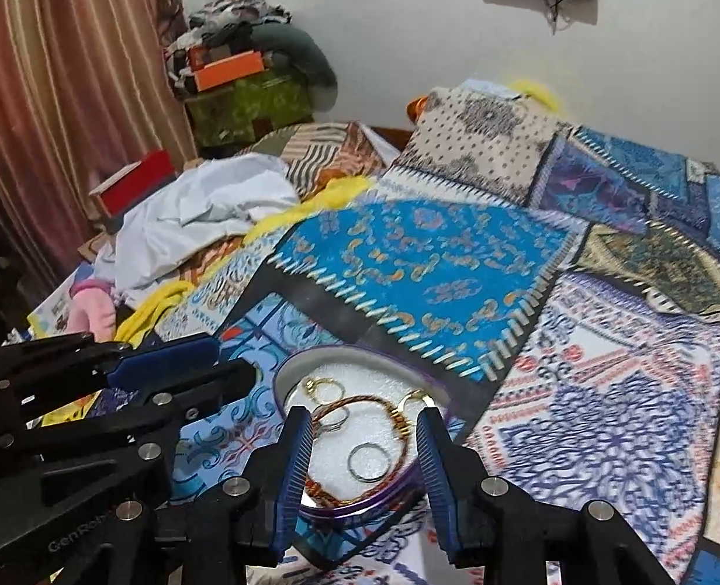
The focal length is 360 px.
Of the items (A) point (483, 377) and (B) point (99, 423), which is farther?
(A) point (483, 377)

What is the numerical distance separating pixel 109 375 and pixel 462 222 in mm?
326

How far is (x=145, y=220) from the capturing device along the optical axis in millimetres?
694

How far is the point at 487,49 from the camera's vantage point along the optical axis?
3.586 ft

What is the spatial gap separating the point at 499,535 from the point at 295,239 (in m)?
0.301

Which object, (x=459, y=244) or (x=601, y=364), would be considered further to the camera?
(x=459, y=244)

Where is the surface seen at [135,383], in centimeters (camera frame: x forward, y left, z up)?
(13.4, 10.0, -3.8)

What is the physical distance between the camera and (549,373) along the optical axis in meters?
0.219

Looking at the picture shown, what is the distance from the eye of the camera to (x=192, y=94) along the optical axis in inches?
51.84

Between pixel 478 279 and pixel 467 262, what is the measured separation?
0.062 ft

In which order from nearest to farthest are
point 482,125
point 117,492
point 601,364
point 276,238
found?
point 117,492, point 601,364, point 276,238, point 482,125

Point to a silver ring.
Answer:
(368,461)

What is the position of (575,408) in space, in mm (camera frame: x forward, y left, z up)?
(186, -134, -68)

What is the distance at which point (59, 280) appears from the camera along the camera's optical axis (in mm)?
1198

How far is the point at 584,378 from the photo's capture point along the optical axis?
204 mm

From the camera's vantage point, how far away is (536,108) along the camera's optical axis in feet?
1.841

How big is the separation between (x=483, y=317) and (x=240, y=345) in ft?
0.591

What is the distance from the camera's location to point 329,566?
135mm
